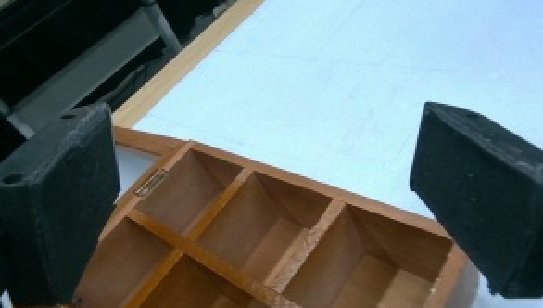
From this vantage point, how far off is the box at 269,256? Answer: 25.3 centimetres.
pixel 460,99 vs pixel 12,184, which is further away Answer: Pixel 460,99.
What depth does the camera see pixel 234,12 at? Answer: 59.0 centimetres.
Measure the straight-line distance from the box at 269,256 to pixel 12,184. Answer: 20.2 centimetres.
